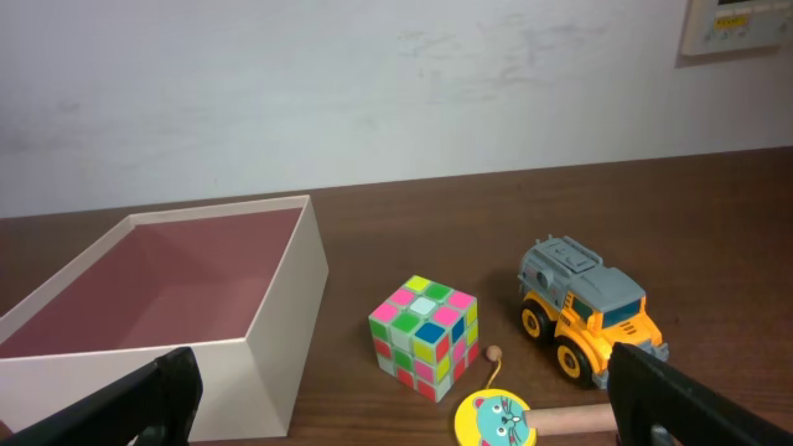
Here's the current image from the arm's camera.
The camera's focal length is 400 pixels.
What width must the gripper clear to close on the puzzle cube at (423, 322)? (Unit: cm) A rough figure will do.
Around 8 cm across.

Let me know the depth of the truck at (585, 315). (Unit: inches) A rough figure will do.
10 in, roughly.

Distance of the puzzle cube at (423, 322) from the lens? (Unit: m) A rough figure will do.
That's 0.27 m.

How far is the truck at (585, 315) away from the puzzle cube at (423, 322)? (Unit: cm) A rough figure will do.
Approximately 11 cm.

